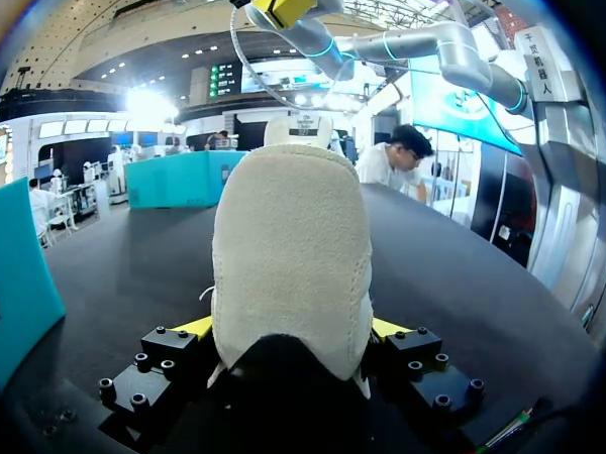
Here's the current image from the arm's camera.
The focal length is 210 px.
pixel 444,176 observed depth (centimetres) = 304
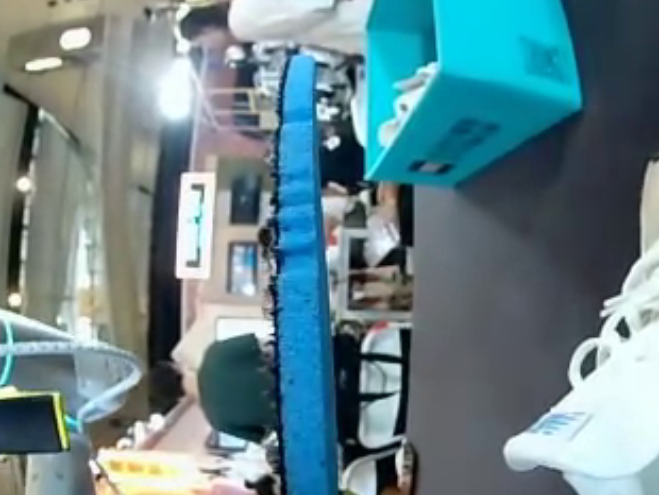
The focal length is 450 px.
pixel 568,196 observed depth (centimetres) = 38
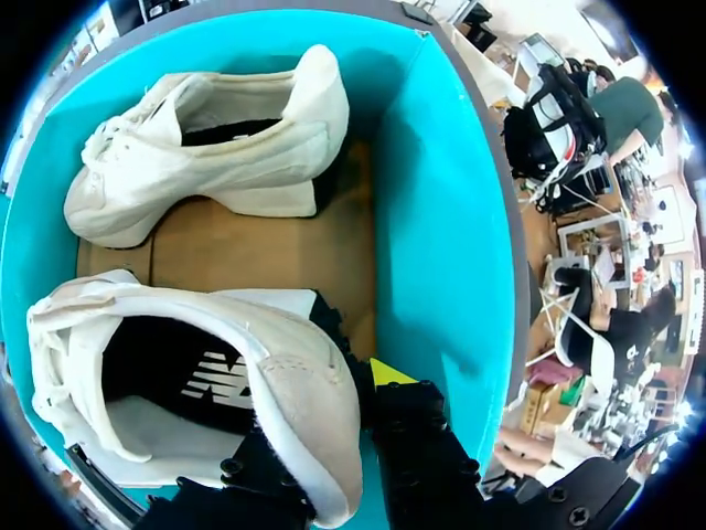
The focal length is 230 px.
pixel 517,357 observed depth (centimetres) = 25
